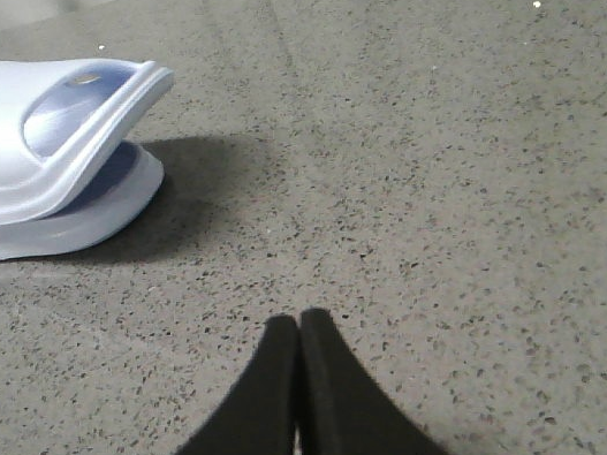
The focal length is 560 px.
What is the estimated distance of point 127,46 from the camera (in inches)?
20.16

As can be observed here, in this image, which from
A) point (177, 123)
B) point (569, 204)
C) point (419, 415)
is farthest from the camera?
point (177, 123)

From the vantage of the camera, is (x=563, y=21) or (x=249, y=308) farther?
(x=563, y=21)

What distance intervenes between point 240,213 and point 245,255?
31mm

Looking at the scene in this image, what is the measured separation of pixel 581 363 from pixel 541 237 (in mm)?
53

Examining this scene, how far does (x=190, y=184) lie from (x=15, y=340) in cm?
11.6

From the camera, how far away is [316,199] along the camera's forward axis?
27.4cm

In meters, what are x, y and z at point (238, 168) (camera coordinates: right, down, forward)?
(-0.036, -0.033, 0.314)

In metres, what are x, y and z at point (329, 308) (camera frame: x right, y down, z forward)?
(0.010, 0.032, 0.225)

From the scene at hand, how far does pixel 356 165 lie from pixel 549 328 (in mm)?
126

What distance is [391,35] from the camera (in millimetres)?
365

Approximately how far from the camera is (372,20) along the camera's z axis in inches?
15.28

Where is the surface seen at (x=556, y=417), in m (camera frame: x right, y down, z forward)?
(0.074, 0.055, 0.170)

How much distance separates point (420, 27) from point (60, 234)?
250mm

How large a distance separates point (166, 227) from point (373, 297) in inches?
5.09

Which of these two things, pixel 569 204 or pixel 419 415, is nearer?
pixel 419 415

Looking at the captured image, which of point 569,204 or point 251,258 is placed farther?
point 251,258

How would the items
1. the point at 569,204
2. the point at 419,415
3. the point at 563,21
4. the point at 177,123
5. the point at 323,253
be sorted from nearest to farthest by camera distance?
1. the point at 419,415
2. the point at 569,204
3. the point at 323,253
4. the point at 563,21
5. the point at 177,123

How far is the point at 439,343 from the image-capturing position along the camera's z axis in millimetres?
198

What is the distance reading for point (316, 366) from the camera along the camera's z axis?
91 millimetres

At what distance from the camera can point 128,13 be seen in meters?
0.58

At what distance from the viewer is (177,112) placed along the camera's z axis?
38.7 centimetres

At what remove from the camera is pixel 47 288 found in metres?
0.30
